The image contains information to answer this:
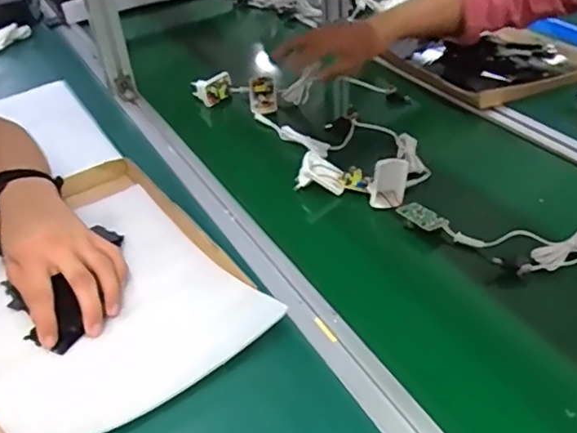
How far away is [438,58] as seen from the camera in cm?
101.6

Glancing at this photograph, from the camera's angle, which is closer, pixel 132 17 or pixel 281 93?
pixel 281 93

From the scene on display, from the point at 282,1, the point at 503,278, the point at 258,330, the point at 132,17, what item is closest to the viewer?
the point at 258,330

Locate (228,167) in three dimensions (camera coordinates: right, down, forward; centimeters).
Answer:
(-9.7, -8.0, 95.4)

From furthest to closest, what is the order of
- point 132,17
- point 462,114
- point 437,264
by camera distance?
point 132,17
point 462,114
point 437,264

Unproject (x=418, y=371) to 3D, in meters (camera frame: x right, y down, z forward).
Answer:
(0.161, 0.191, 0.705)

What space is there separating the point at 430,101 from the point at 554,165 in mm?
215

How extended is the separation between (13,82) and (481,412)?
3.483 ft

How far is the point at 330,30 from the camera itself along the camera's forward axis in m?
0.90

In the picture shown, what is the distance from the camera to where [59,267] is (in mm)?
557

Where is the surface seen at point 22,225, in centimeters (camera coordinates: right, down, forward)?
(-27.0, 0.9, 59.4)

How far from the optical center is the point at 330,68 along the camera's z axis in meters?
0.92

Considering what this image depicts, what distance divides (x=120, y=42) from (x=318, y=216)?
0.49 m

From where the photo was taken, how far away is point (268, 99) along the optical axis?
921 mm

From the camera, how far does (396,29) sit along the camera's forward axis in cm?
89.5

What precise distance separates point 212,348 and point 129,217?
25.8 centimetres

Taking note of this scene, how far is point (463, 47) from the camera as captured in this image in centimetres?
99.4

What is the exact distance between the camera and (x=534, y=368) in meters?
0.64

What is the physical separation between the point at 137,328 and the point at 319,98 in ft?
1.73

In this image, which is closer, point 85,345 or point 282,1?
point 85,345

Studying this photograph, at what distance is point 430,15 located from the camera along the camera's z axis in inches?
36.54

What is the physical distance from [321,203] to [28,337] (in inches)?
14.62
